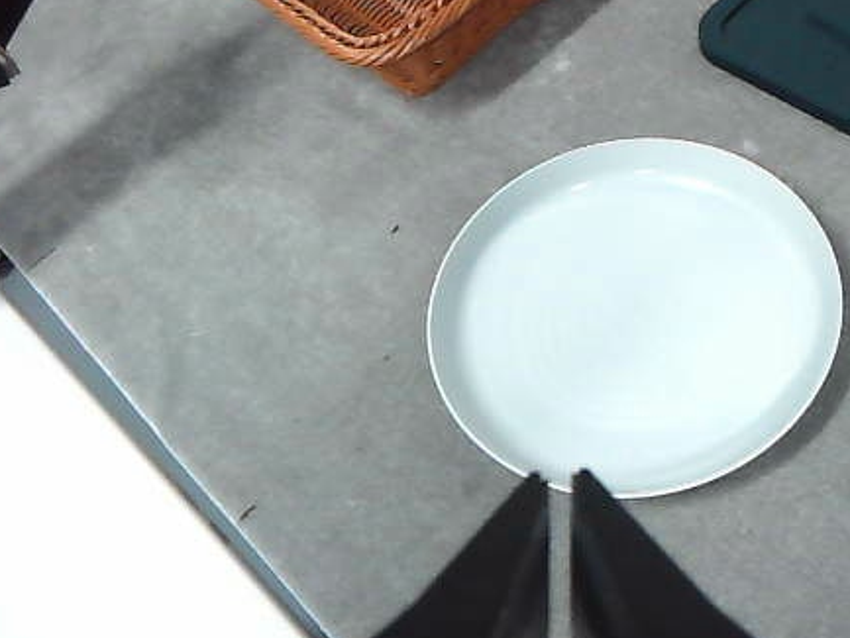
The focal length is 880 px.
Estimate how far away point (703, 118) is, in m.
0.463
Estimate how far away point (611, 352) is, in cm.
39.7
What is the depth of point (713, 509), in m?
0.356
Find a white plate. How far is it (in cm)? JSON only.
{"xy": [633, 315], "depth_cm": 40.5}
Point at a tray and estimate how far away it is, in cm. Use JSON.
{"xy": [821, 24], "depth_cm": 47.5}
